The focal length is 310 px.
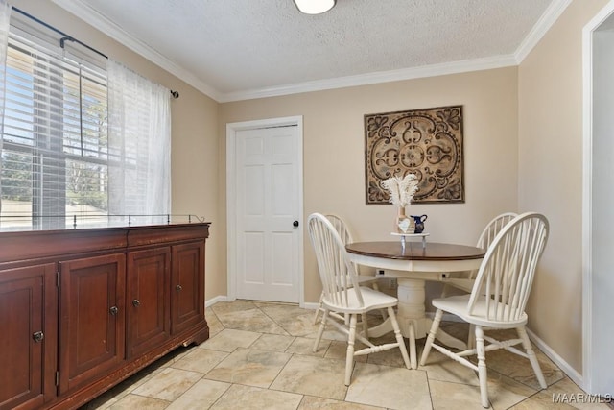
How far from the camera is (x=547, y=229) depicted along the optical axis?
5.33 feet

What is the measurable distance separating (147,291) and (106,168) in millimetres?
959

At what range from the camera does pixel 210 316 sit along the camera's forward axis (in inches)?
120

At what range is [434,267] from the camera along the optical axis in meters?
1.88

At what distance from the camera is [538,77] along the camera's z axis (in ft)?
7.73

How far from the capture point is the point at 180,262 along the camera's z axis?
222 cm

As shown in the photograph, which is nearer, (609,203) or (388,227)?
(609,203)

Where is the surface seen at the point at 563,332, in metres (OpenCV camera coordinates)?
(1.65, 0.82, 1.97)

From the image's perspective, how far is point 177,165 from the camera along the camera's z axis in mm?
2936

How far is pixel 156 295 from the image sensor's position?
2014 mm

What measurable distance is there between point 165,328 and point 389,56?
2827 mm

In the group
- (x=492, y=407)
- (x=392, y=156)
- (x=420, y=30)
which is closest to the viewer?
(x=492, y=407)

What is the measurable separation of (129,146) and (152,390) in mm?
1714

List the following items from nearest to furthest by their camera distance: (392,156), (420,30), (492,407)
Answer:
(492,407)
(420,30)
(392,156)

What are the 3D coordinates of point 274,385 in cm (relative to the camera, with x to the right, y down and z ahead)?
(-19, 107, 182)

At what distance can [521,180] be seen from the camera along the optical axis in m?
2.69

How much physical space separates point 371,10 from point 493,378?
251 cm

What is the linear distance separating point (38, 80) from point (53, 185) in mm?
628

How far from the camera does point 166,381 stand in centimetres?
186

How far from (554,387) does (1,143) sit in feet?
10.8

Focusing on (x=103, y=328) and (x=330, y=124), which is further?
(x=330, y=124)

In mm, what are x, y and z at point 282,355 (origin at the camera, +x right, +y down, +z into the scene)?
(-175, 1079, 2189)

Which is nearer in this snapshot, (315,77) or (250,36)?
(250,36)
